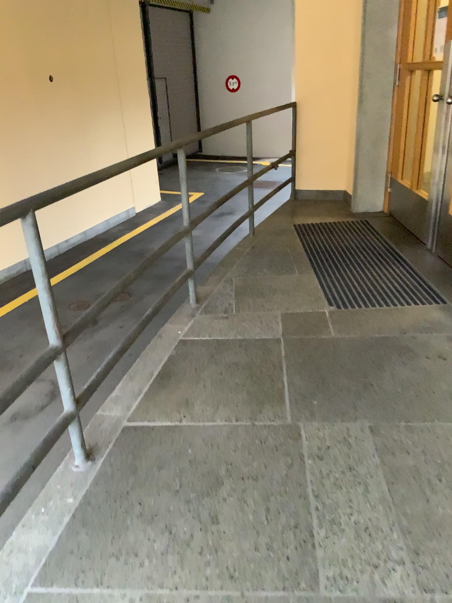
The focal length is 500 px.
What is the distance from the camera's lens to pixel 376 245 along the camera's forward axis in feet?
12.3

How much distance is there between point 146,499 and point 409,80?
3.60m

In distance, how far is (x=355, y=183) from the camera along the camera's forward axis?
4.54m

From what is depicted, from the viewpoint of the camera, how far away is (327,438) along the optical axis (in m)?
1.81

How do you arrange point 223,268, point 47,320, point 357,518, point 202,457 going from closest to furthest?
1. point 357,518
2. point 47,320
3. point 202,457
4. point 223,268

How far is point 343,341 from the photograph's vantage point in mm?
2463

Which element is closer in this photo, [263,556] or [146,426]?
[263,556]

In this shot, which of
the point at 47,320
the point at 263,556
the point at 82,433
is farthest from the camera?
the point at 82,433

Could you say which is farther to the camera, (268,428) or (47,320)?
(268,428)

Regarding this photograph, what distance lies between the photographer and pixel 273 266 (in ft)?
11.4

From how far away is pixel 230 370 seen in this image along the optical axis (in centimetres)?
228

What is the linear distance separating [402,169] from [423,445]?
286 centimetres

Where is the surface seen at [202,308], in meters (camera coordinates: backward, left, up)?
(-2.89, 0.13, -0.08)

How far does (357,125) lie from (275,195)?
3.11 feet

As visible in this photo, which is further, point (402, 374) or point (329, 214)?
point (329, 214)

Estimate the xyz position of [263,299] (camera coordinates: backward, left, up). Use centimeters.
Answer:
(-296, -23, -3)

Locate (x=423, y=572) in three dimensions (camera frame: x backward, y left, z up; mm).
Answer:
(-1314, -523, -730)

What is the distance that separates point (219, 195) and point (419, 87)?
5.68 feet

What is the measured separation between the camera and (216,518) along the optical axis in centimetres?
151

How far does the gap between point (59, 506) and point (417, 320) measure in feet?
6.28

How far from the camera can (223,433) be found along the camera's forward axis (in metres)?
1.87

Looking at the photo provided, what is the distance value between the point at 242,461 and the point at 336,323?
3.71 feet

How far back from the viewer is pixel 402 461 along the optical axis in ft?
5.52
